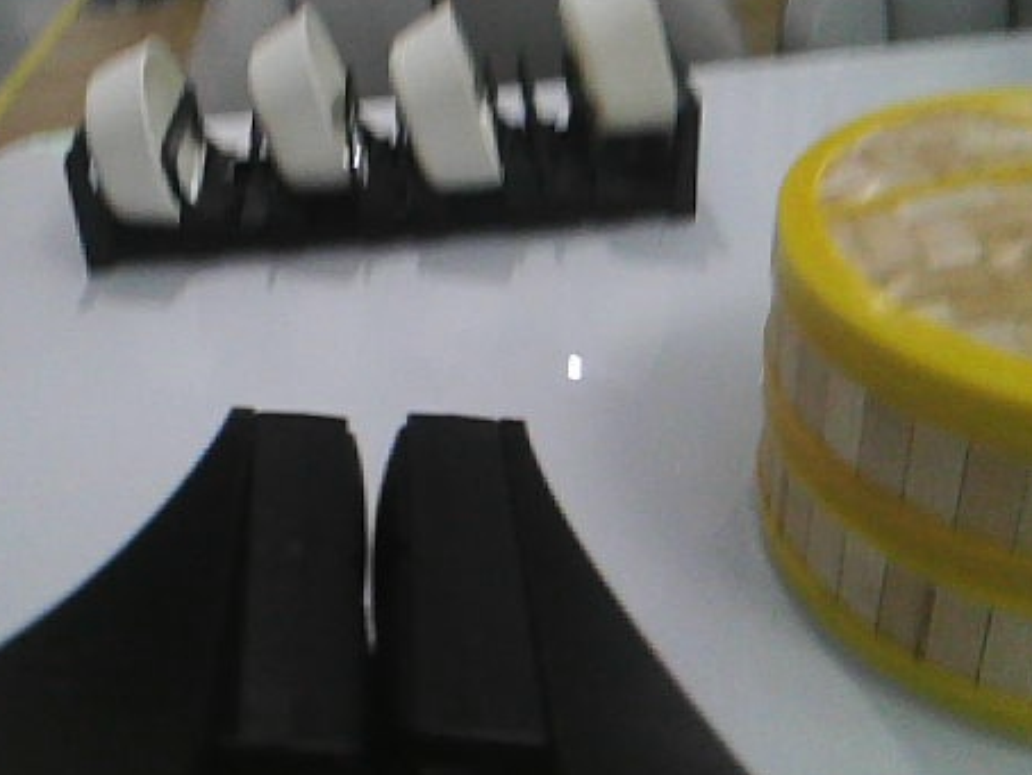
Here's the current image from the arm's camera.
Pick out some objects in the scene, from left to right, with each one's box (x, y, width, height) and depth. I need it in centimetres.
1. black rack: [66, 66, 634, 204], 73.3 cm
2. white cup: [84, 36, 121, 189], 69.9 cm
3. white cup: [248, 5, 102, 186], 69.9 cm
4. white cup: [389, 0, 113, 191], 68.8 cm

